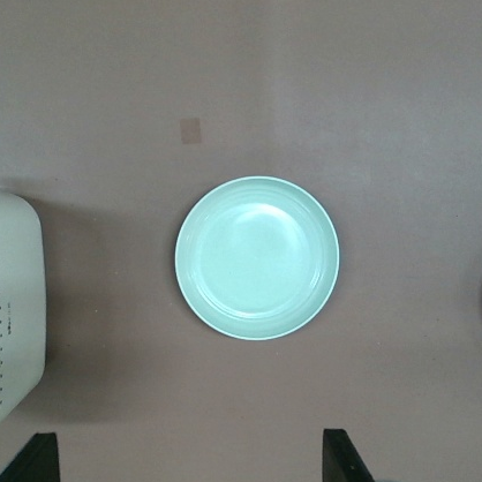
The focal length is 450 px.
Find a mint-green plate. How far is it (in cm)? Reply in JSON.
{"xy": [257, 258], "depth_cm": 55.6}
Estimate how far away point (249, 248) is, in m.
0.554
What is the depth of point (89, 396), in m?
0.574
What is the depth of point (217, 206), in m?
0.537
